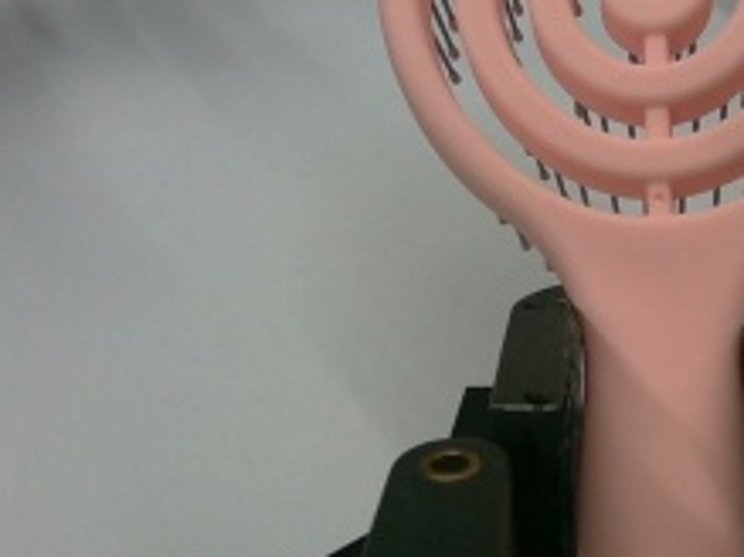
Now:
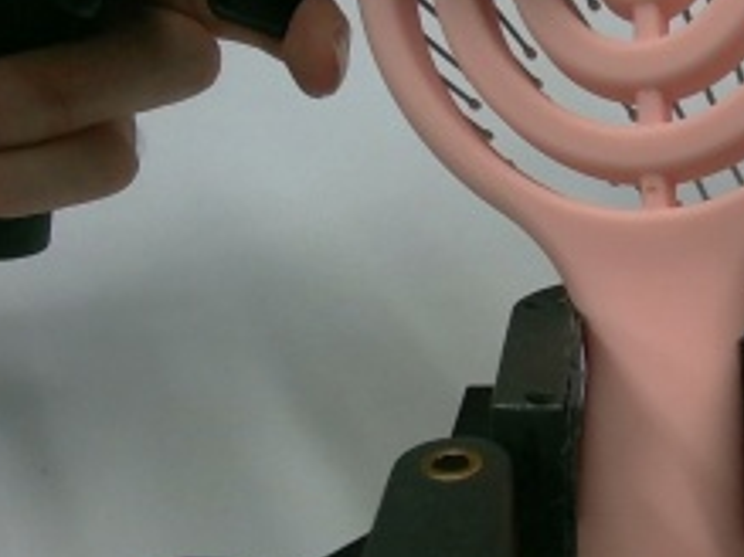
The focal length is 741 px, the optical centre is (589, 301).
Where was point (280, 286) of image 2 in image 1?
[192, 191]
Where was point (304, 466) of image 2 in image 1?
[226, 371]
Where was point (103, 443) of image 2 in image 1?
[18, 362]
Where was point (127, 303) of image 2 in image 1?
[32, 219]
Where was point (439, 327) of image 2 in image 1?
[360, 222]
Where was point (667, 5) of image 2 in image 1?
moved
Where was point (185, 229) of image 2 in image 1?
[88, 138]
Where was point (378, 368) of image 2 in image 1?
[299, 268]
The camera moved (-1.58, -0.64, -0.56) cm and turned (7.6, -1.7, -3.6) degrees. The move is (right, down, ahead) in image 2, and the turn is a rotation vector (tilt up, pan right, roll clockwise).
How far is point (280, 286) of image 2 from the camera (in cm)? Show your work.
Same point in image 1: (192, 191)
Lens distortion: small
Corrected for the turn = (192, 191) rotated by (-7.6, 1.7, 3.6) degrees = (229, 268)
Shift in x = 229 - 280 = -51 px
Pixels from centre = 229 - 589 = -360 px
Depth = (focal length · move right - pixels from centre · move ahead) / shift = (741 · (-1.58) - (-360) · (-0.56)) / (-51) = (-1170.78 - 201.6) / (-51) = -1372.38 / (-51) = 26.9 cm
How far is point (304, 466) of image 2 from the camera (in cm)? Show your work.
Same point in image 1: (226, 371)
Lens distortion: small
Corrected for the turn = (226, 371) rotated by (-7.6, 1.7, 3.6) degrees = (239, 448)
Shift in x = 239 - 304 = -65 px
Pixels from centre = 239 - 589 = -350 px
Depth = (focal length · move right - pixels from centre · move ahead) / shift = (741 · (-1.58) - (-350) · (-0.56)) / (-65) = (-1170.78 - 196) / (-65) = -1366.78 / (-65) = 21.0 cm
